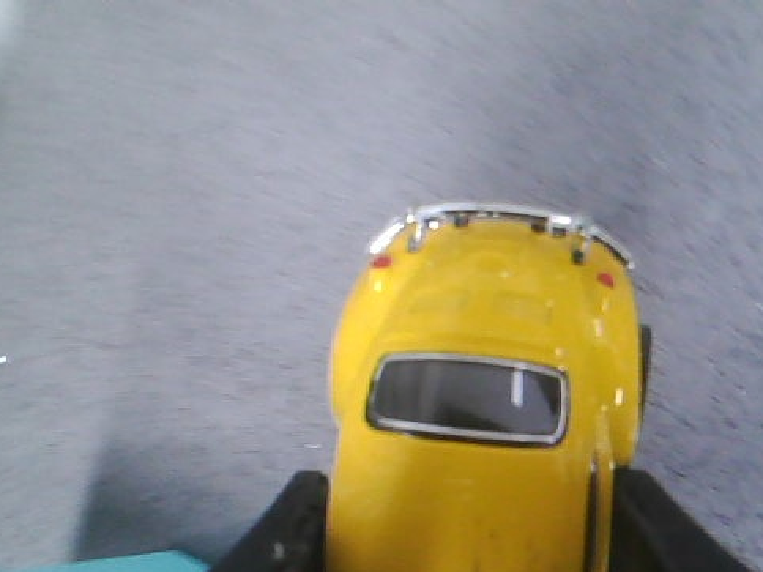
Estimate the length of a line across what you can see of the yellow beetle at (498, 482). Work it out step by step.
True span ≈ 3.6 cm
Opposite edges: (333, 477), (610, 486)
Span in pixels = √((610 - 333)² + (486 - 477)²) = 277 px
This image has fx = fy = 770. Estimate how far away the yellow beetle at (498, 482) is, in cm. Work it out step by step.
Depth = focal length · true span / span in pixels = 770 · 3.6 / 277 = 10.0 cm
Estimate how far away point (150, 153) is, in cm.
36.6
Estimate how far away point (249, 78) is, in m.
0.35
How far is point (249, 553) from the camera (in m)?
0.09
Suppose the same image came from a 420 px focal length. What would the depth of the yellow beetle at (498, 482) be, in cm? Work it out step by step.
Depth = focal length · true span / span in pixels = 420 · 3.6 / 277 = 5.5 cm
